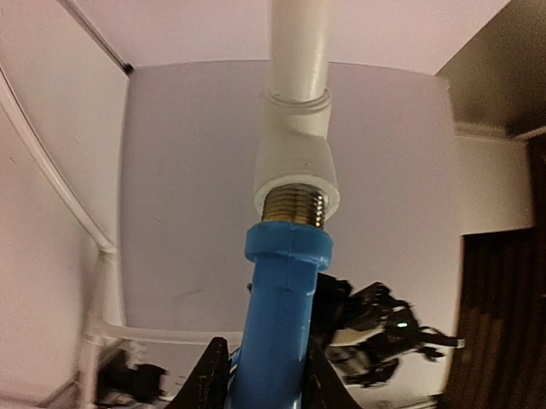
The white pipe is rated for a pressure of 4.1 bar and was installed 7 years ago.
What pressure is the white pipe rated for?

4.1 bar

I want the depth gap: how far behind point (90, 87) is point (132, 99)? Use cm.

20.1 cm

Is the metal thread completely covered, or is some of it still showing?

Some of the metal thread is still showing.

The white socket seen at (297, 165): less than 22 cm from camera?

yes

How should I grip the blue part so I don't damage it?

Firmly but gently, keeping it straight

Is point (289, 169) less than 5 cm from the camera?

no

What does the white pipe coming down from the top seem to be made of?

It seems to be made of plastic.

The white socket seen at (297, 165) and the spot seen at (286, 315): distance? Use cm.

4.4 cm

